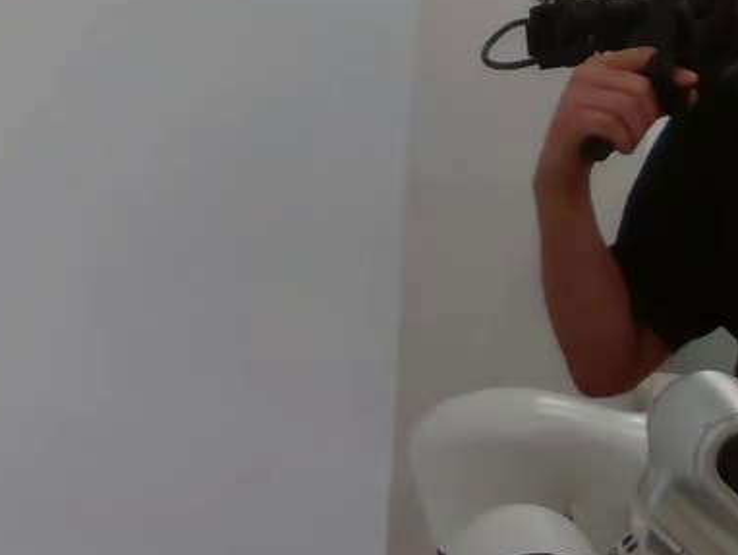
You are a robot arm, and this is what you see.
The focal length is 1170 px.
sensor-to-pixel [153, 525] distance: 746 millimetres
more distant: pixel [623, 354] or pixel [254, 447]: pixel [623, 354]
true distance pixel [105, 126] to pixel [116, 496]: 239 millimetres
